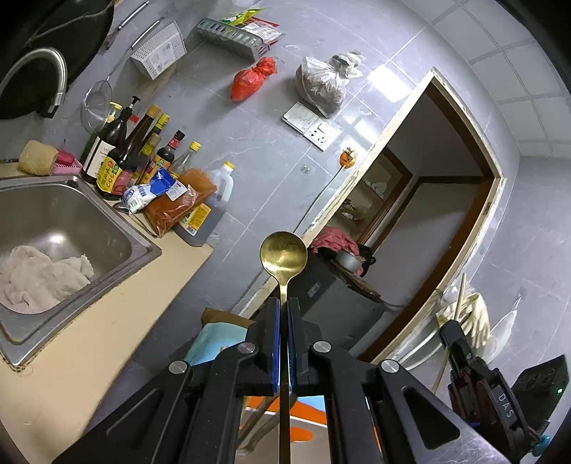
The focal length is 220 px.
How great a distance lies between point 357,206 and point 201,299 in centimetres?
179.3

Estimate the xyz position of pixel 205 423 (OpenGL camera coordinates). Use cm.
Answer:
(-2.1, -4.7, -4.3)

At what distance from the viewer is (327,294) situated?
1.164 m

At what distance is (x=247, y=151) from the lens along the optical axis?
62.5 centimetres

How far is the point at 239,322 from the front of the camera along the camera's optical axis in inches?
16.93

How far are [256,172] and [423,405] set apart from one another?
675 mm

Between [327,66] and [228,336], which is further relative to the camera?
[327,66]

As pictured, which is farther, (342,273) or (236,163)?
(342,273)

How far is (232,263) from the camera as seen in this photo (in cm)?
71.3

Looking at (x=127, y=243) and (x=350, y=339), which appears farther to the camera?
(x=350, y=339)

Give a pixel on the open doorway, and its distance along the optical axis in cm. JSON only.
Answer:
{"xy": [428, 214], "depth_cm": 145.0}

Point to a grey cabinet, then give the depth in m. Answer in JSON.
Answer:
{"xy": [339, 303], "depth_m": 1.196}

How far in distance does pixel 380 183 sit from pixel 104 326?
2.267 m

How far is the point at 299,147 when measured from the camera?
0.634 m

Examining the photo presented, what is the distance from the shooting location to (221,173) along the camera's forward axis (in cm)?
57.1

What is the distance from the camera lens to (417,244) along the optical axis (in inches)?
55.71

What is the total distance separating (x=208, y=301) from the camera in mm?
738

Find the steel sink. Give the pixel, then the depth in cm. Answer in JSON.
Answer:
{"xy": [143, 246], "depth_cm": 40.7}

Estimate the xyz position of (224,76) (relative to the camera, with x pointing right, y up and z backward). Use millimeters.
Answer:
(-193, 573, -548)

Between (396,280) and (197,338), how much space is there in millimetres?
1440

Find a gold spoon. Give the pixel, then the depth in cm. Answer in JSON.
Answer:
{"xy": [284, 255], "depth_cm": 13.2}
